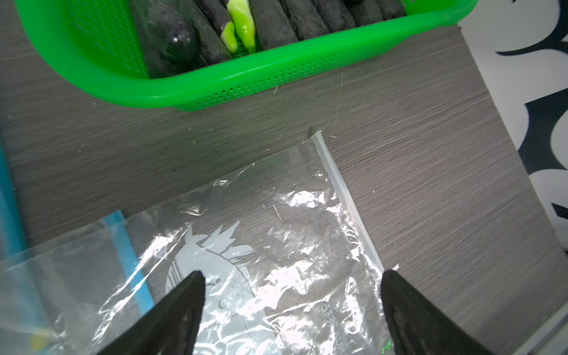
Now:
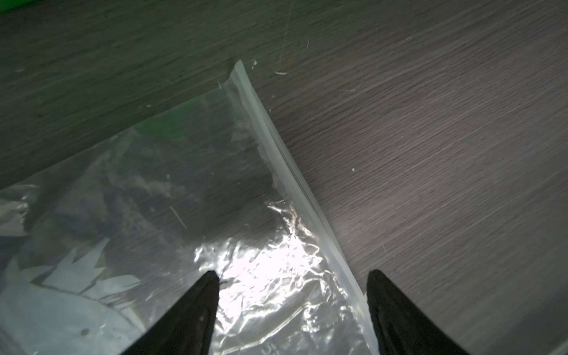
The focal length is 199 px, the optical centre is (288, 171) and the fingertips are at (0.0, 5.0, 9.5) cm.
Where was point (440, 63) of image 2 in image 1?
[418, 135]
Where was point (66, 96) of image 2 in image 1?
[230, 143]
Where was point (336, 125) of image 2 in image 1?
[363, 165]
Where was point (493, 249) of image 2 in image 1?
[467, 252]
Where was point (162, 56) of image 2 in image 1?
[277, 126]
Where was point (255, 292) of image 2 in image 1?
[318, 264]
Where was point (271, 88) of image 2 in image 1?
[328, 144]
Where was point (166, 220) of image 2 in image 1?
[270, 213]
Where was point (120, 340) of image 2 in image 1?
[237, 289]
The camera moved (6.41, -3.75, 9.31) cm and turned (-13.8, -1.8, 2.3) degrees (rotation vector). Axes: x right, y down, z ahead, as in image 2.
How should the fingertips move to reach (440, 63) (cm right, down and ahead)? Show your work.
In image 1: (418, 135)
Lens distortion: small, but non-square pixels can throw off triangulation
Depth: about 14.9 cm
Right of the camera: about 11.4 cm
Down from the camera: about -7.6 cm
From the fingertips = (right, down, depth) - fingertips = (11.4, -7.6, 14.9) - (0.0, 5.0, 9.5) = (11.4, -12.6, 5.4) cm
If I closed now, would that point be between the fingertips? no
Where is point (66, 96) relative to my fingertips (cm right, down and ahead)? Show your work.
In image 1: (230, 143)
Lens distortion: small
With the camera's turn undone = (230, 143) rotated by (13.8, 1.8, -2.3) degrees = (231, 94)
Disparity in x = 231 - 66 = 165 px
Pixels from centre = 231 - 288 = -57 px
Depth = (focal length * move right - pixels from centre * move ahead) / disparity = (199 * 6.41 - (-57) * 9.31) / 165 = (1275.59 - (-530.67)) / 165 = 1806.26 / 165 = 10.9 cm
Right of the camera: about -12.3 cm
Down from the camera: about -3.9 cm
From the fingertips = (right, down, depth) - fingertips = (-12.3, -3.9, 10.9) - (0.0, 5.0, 9.5) = (-12.3, -8.9, 1.4) cm
If I closed now, would that point be between the fingertips? no
